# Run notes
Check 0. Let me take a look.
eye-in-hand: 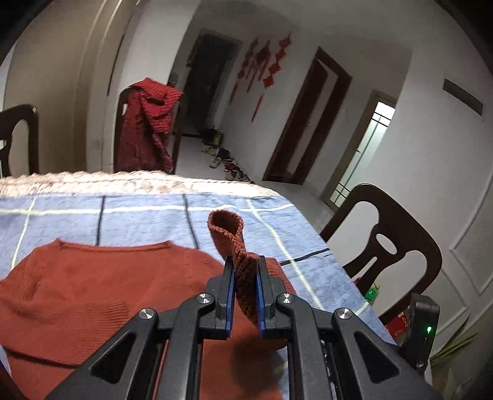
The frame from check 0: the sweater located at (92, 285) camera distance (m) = 0.17
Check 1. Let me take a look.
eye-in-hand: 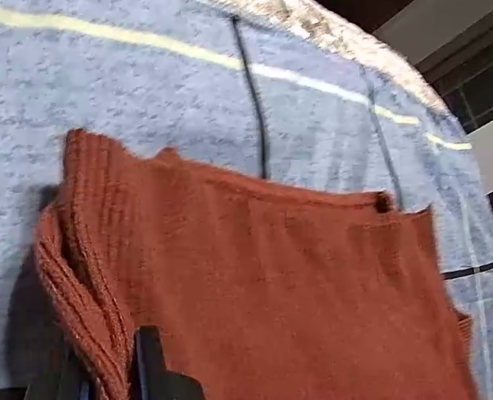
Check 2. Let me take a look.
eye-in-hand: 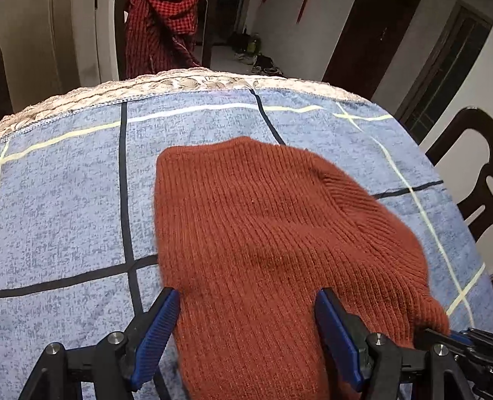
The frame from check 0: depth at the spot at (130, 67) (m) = 1.00
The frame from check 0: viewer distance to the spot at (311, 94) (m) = 2.00
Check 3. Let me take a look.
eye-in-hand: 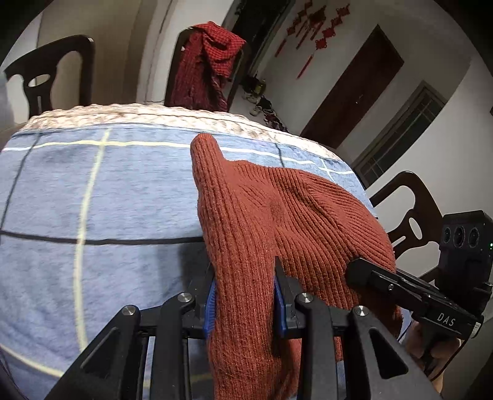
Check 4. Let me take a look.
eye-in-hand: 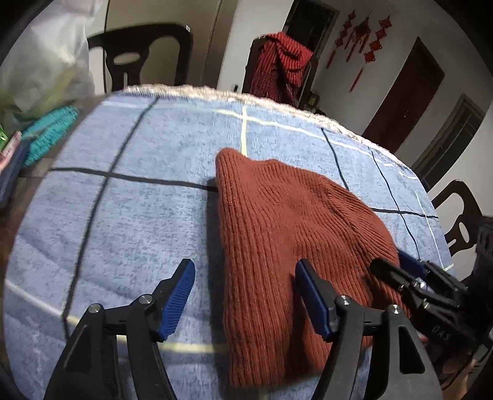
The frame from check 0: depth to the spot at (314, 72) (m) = 1.78
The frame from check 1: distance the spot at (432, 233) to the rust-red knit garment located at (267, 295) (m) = 0.20
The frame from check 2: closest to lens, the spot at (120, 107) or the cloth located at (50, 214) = cloth located at (50, 214)
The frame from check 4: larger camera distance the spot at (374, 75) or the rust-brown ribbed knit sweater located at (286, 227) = spot at (374, 75)
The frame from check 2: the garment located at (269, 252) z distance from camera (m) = 0.13
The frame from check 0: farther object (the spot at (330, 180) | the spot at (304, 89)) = spot at (330, 180)
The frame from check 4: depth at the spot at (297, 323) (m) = 0.10
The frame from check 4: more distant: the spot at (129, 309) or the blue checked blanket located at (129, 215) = blue checked blanket located at (129, 215)
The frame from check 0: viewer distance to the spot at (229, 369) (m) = 0.15
